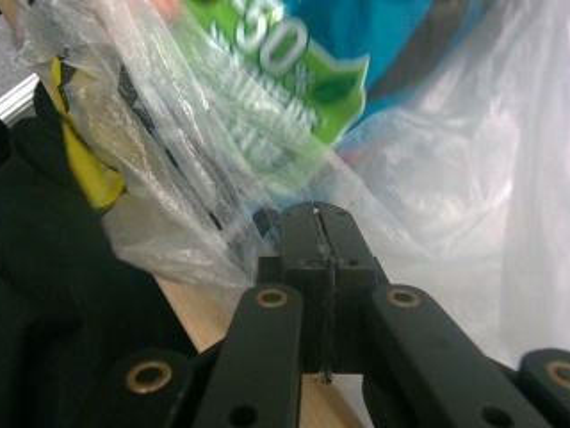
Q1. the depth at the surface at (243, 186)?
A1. It's about 12.2 cm away.

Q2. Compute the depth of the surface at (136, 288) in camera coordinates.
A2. I'd say 22.5 cm.

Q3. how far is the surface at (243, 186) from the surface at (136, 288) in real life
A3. Around 13.7 cm, point to point.

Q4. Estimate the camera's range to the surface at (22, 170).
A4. Depth: 31.6 cm.

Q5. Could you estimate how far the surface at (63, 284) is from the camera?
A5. It's about 22.0 cm away.

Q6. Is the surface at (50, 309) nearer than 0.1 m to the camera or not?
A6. no

